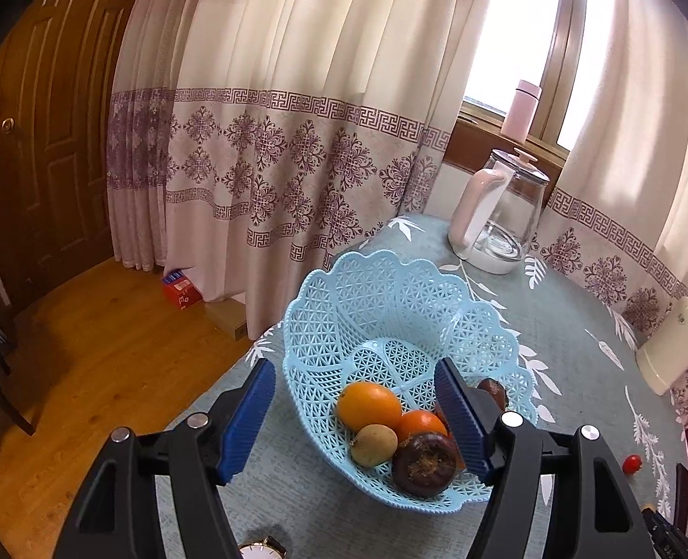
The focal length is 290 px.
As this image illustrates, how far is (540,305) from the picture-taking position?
39.1 centimetres

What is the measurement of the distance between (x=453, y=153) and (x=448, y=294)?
0.481m

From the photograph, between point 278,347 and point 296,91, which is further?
point 296,91

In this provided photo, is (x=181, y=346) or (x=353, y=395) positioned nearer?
(x=353, y=395)

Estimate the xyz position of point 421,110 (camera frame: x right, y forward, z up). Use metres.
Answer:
(0.163, 0.530, 0.367)

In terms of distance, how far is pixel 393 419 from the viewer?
172 millimetres

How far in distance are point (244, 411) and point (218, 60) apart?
1.077 metres

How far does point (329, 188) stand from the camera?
0.733 metres

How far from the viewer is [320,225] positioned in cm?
79.2

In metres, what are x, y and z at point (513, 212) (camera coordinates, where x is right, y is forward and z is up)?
(0.285, 0.417, 0.117)

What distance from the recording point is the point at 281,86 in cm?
58.0

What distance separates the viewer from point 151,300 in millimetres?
1124

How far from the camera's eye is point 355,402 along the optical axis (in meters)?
0.172

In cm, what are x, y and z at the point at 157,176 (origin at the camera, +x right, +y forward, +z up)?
(-81.7, 100.9, 45.8)

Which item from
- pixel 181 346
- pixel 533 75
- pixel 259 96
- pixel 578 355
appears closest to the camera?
pixel 578 355

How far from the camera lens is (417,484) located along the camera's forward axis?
0.129 meters

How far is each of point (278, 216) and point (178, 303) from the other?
0.700 m

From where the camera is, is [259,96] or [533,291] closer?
[533,291]

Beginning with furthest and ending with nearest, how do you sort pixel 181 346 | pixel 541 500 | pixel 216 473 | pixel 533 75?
pixel 181 346 → pixel 533 75 → pixel 541 500 → pixel 216 473

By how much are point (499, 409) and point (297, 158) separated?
736 mm

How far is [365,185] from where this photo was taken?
0.660m

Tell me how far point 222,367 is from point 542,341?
1.005 meters

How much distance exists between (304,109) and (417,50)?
318 mm
